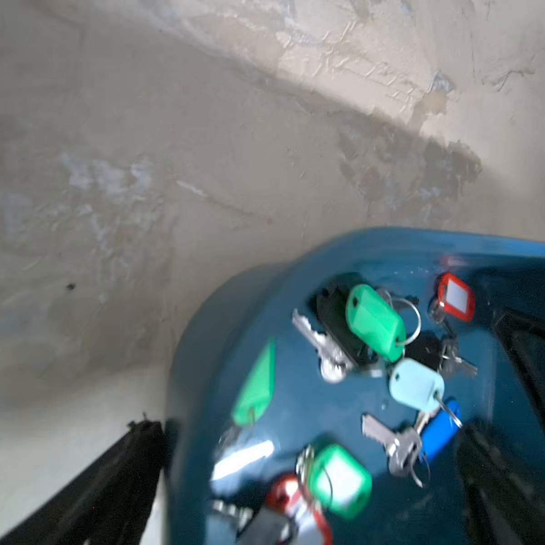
the green tag seen at (264, 375) left/right from fingers: Left: 2.0 cm.
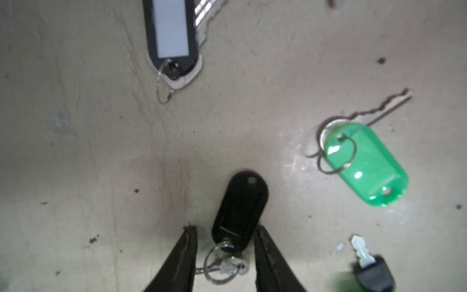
the green-tagged key left/right from fingers: Right: 6.1 cm.
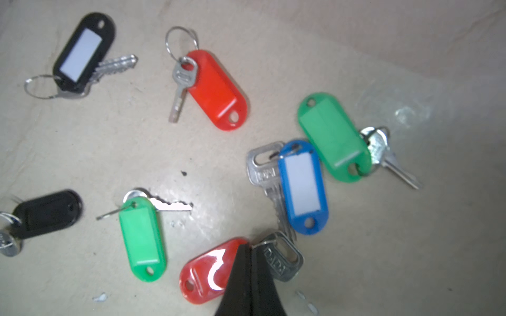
the green-tagged key seen at (325, 123) left/right from fingers: Right: 4.0 cm.
